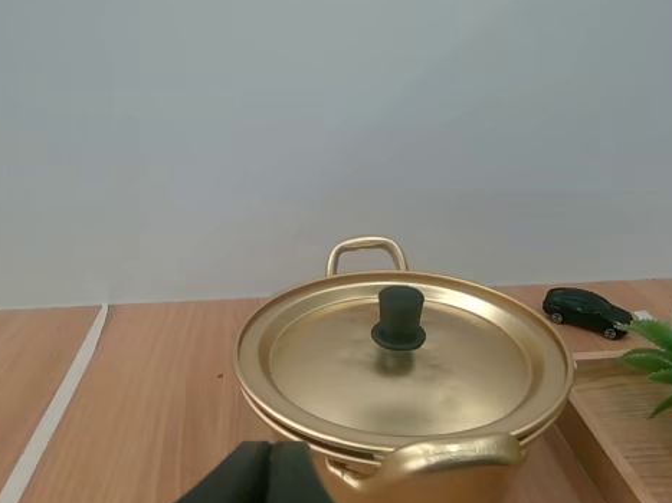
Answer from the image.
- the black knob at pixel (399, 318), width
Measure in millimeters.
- About 21 millimeters.
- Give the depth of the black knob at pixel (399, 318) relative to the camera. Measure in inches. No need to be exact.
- About 11 inches.
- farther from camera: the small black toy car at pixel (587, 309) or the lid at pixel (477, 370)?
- The small black toy car.
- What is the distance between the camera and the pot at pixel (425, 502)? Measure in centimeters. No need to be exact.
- About 25 centimeters.
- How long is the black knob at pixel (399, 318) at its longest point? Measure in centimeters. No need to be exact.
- About 3 centimeters.
